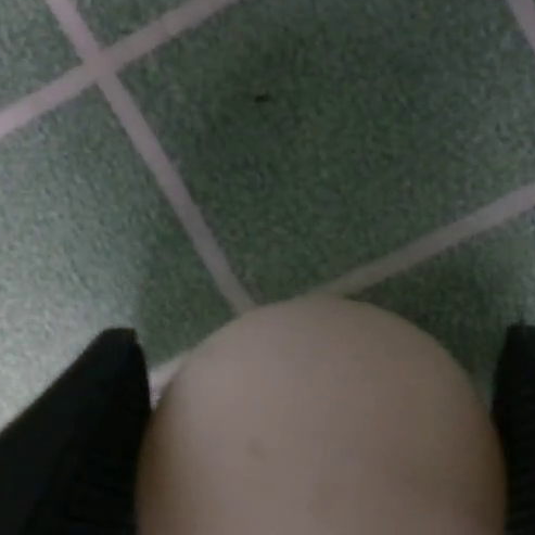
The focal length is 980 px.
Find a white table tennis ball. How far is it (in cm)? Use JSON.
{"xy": [321, 435], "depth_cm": 9.4}
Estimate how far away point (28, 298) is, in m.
0.129
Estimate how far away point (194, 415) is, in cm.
10.0
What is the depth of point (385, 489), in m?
0.093
